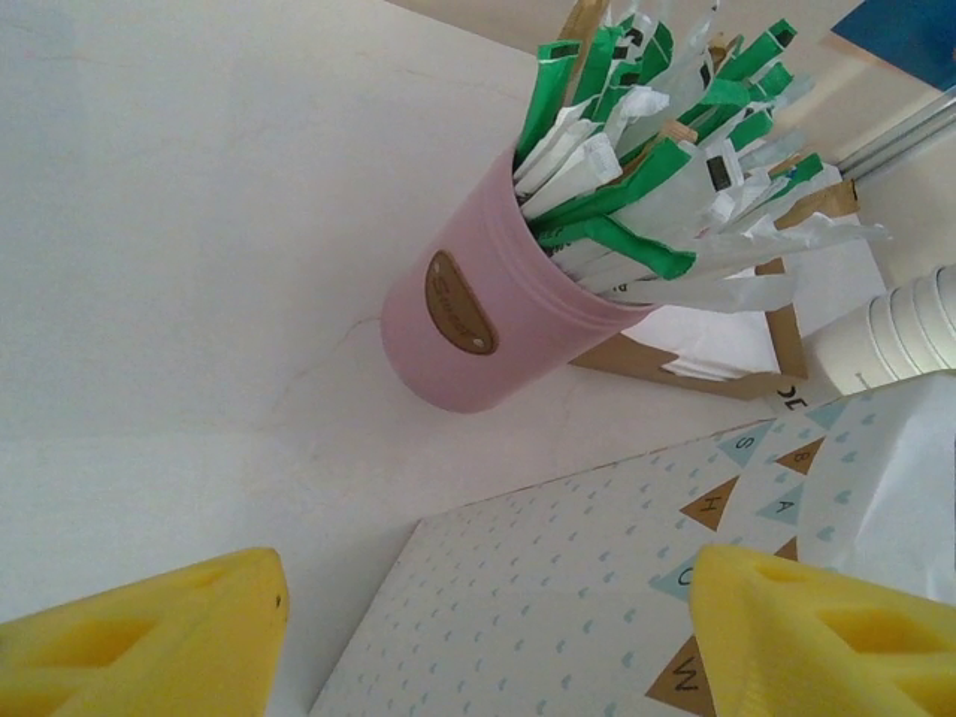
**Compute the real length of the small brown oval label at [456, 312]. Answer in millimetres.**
53 mm

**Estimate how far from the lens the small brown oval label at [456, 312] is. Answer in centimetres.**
29.3 cm

